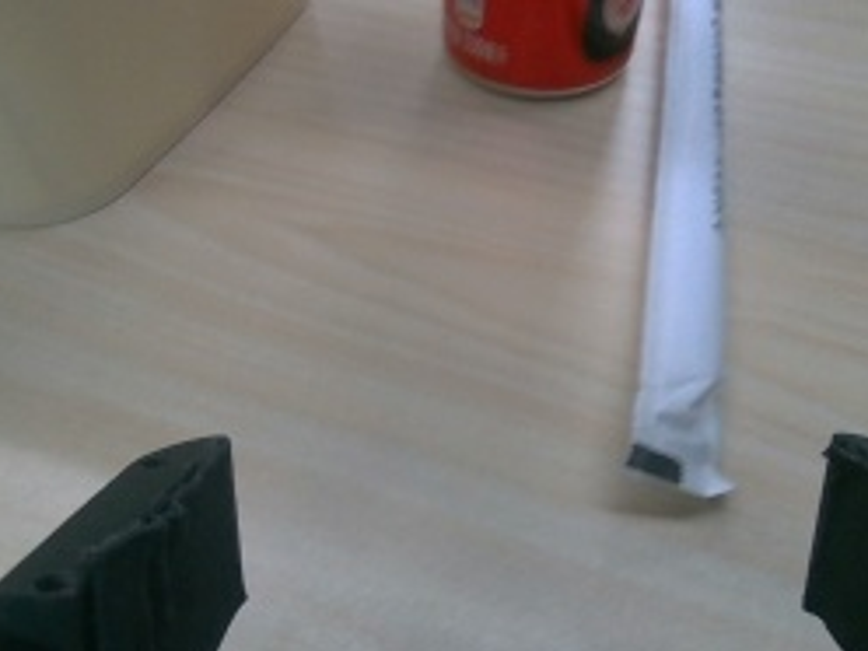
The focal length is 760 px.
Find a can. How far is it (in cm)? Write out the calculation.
Pixel: (544, 40)
Opposite edges: (449, 49), (631, 49)
Apparent size = 631 - 449 = 182 px
Physical size ~ 5.0 cm
Distance = focal length * physical size / apparent size = 760 * 5.0 / 182 = 20.9 cm
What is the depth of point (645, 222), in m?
0.191
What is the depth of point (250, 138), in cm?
20.7
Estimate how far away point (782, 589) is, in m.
0.138
